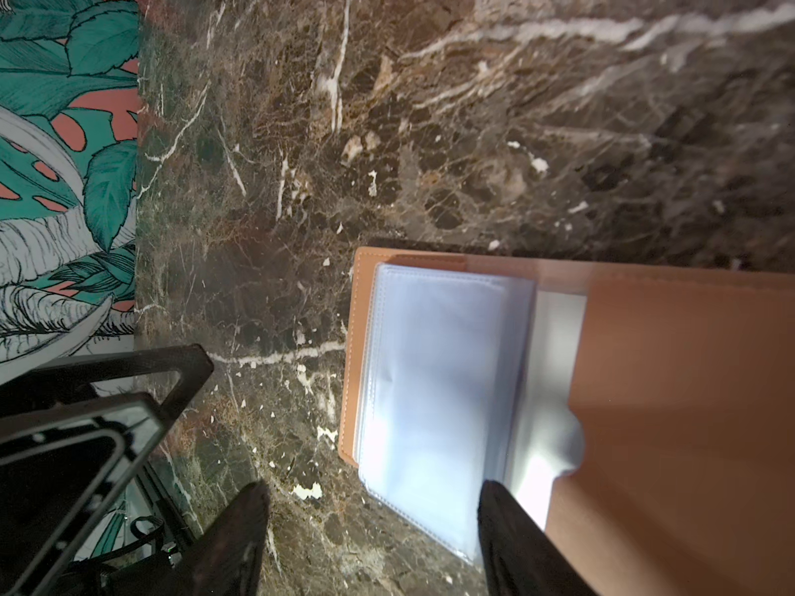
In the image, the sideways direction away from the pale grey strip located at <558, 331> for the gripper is left.
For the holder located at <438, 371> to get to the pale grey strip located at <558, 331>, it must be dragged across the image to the right.
